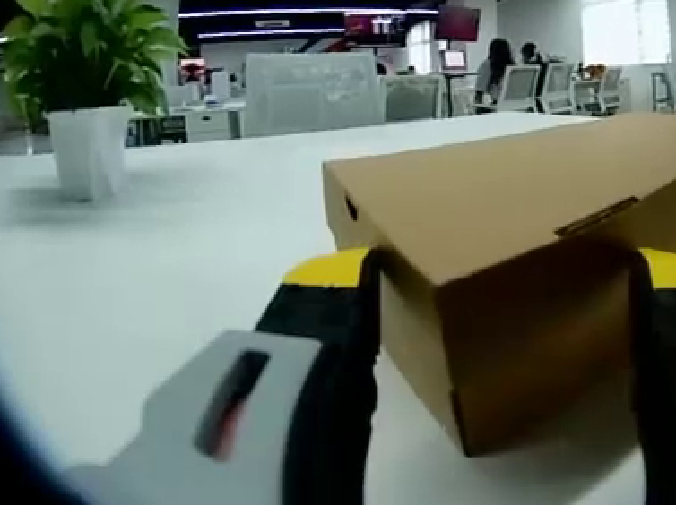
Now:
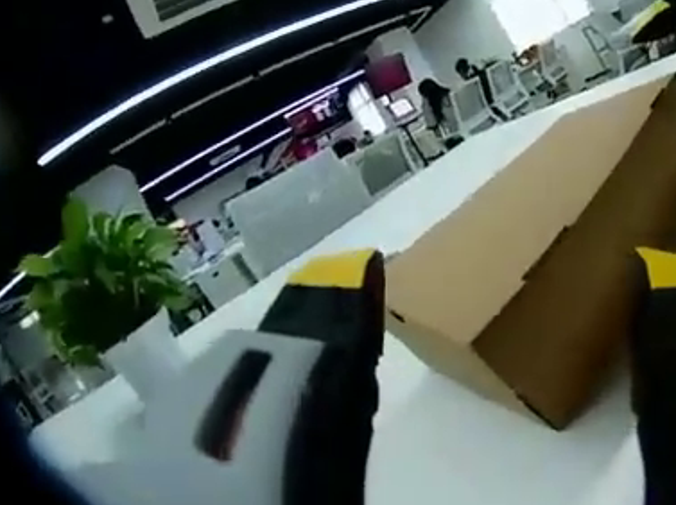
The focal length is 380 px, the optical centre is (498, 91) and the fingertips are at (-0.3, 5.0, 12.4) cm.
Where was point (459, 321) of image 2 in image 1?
[434, 256]
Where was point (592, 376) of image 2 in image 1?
[541, 410]
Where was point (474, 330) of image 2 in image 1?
[449, 273]
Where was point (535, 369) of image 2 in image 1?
[485, 374]
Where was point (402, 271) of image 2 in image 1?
[389, 169]
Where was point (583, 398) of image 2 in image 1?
[514, 433]
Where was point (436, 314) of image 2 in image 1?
[407, 227]
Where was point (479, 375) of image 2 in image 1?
[423, 345]
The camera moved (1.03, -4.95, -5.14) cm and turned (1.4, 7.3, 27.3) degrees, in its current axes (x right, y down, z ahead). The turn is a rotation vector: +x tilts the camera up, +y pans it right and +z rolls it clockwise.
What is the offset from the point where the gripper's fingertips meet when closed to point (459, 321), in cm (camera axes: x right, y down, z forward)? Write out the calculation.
Match in image 1: (434, 256)
Lens distortion: too large to triangulate
Estimated depth ≈ 15.0 cm
Right of the camera ≈ -1.8 cm
Down from the camera ≈ 10.5 cm
Offset = (right, down, depth) - fingertips = (-1.8, 10.5, 15.0) - (-0.3, 5.0, 12.4) = (-1.5, 5.5, 2.6) cm
Is that point where the fingertips would close? no
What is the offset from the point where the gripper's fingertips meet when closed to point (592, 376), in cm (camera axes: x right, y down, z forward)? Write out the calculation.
Match in image 1: (541, 410)
Lens distortion: too large to triangulate
Estimated depth ≈ 17.0 cm
Right of the camera ≈ 5.5 cm
Down from the camera ≈ 16.7 cm
Offset = (right, down, depth) - fingertips = (5.5, 16.7, 17.0) - (-0.3, 5.0, 12.4) = (5.8, 11.7, 4.6) cm
Is that point where the fingertips would close? no
